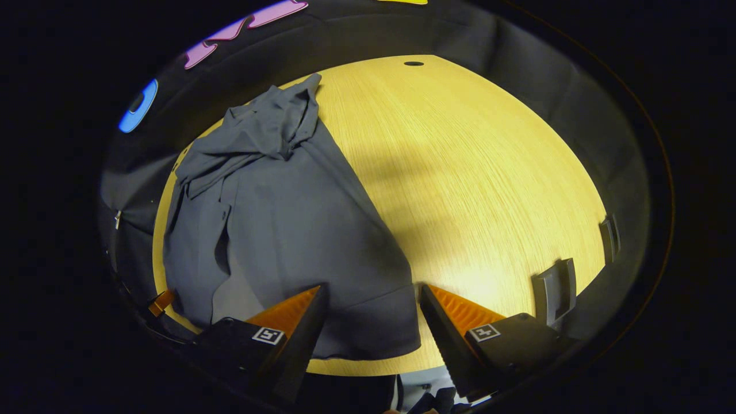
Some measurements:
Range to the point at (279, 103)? Its depth is about 0.233 meters.
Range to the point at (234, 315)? Its depth is about 0.151 meters.
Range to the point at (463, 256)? Its depth is about 0.145 meters.
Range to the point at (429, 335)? Its depth is about 0.121 meters.
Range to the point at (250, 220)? Its depth is about 0.194 meters.
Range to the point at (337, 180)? Its depth is about 0.192 meters.
